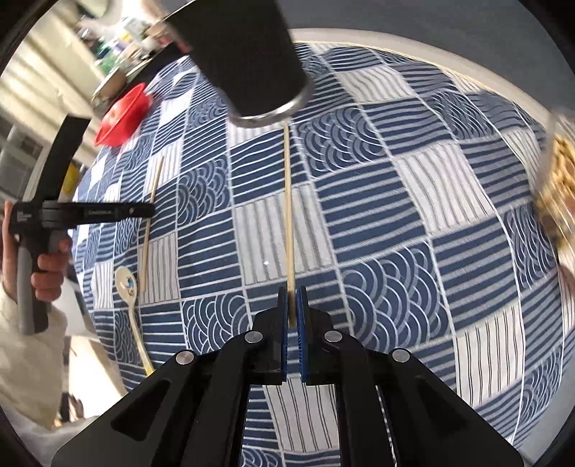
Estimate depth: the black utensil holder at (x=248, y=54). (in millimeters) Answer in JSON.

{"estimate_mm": 141}

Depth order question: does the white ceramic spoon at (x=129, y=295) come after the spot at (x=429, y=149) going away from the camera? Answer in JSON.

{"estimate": true}

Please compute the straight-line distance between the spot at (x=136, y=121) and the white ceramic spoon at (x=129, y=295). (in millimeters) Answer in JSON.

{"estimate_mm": 365}

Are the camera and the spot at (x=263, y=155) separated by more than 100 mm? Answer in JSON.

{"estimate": true}

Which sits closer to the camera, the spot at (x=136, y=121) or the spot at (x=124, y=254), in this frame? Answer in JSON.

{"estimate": "spot at (x=124, y=254)"}

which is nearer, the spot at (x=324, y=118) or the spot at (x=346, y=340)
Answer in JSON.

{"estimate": "spot at (x=346, y=340)"}

